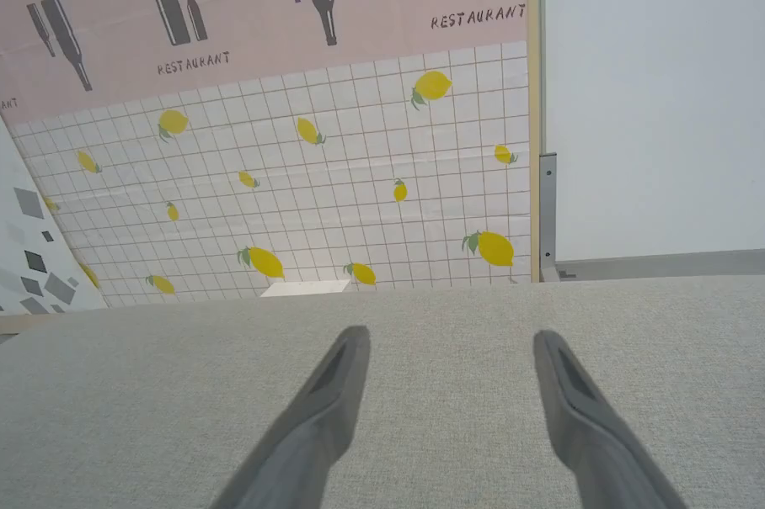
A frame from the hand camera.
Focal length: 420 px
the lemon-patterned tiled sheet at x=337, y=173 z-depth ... 94.4 cm
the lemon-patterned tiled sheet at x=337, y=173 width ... 47.6 cm
